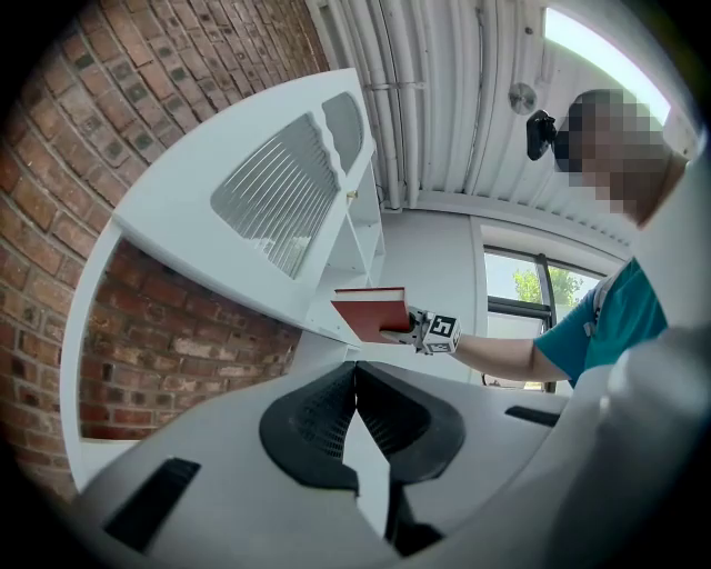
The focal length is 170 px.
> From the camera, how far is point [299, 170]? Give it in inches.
9.4
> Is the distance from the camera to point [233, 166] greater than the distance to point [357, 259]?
No.
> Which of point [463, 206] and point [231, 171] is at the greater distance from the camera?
point [463, 206]
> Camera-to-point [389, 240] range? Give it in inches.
61.5
